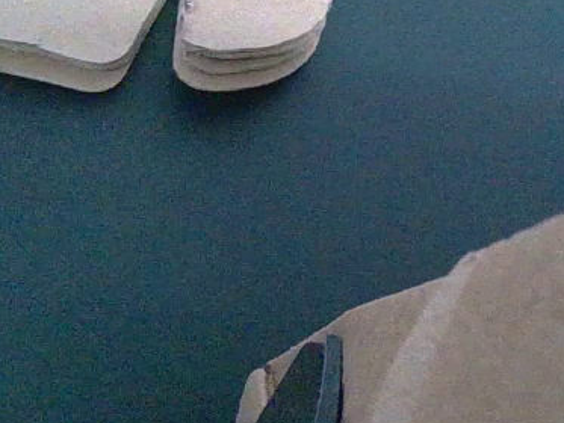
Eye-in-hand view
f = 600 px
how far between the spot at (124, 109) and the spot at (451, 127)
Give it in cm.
About 12.7 cm
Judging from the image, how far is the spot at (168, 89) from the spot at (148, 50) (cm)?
About 1.7 cm
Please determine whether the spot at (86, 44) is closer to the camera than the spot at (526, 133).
Yes
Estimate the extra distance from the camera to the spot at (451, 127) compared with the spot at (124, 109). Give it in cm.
About 3.7 cm
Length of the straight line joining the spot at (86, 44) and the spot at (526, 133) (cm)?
About 17.9 cm
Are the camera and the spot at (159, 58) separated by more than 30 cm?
No
